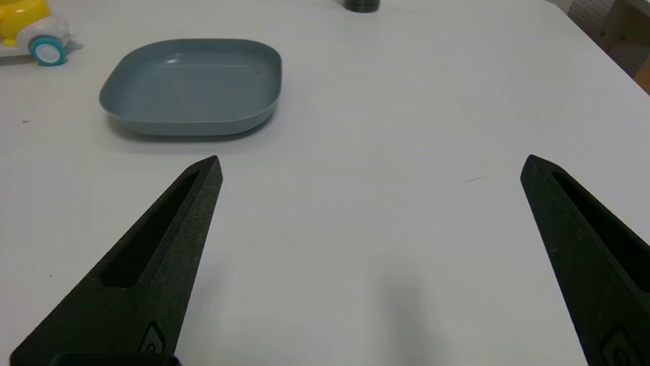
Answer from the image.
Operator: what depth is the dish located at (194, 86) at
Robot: 34.1 centimeters.
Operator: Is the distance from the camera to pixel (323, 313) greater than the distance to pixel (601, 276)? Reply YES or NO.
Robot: YES.
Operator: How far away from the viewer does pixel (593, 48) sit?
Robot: 44.1 centimeters.
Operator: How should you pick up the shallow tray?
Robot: Grip it by one edge of its rim and lift it slowly, keeping it level.
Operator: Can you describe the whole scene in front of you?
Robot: A mostly clear white tabletop stretches out ahead, with an empty blue-grey tray towards the left. Part of a yellow and white toy with a teal-rimmed wheel shows in the top left corner, and the bottom of a dark object is visible at the top edge. Your two dark gripper fingers are open on either side of the view with nothing between them.
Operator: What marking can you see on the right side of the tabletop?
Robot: A short, thin dark line
